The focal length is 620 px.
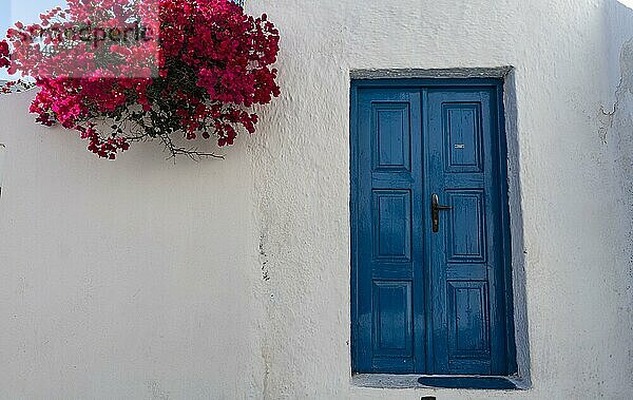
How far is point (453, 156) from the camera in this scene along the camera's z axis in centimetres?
394

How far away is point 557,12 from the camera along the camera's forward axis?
12.9 ft

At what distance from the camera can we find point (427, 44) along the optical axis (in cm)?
390

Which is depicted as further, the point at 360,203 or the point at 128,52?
the point at 360,203

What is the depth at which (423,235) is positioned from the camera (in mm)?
3898

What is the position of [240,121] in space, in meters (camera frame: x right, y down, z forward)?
(-0.45, -0.46, 3.64)

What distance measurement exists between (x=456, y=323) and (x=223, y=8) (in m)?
2.34

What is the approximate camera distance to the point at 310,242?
3803 mm

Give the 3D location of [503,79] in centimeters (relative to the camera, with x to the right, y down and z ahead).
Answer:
(121, -78, 399)

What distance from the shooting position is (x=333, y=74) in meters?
3.92

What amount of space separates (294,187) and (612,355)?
2.15m

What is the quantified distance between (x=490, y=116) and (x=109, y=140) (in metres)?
2.36

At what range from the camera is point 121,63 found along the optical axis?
11.0ft

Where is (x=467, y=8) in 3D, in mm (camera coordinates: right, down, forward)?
(966, -1218, 3939)

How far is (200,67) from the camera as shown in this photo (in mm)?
3436

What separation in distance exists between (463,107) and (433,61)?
0.36 metres

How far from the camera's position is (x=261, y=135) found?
3.91 m

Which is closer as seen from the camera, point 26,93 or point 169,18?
point 169,18

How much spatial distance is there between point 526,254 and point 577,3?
5.44ft

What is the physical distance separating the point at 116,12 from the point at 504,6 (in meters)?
2.38
